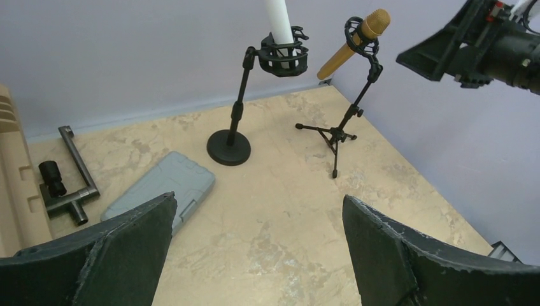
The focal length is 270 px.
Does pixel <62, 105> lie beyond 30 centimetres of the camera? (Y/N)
Y
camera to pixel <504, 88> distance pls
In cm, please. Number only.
64.0
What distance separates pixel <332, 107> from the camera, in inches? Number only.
36.9
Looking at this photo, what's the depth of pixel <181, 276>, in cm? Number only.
47.7
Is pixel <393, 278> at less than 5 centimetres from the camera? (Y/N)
N
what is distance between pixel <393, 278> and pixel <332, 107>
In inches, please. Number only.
34.9
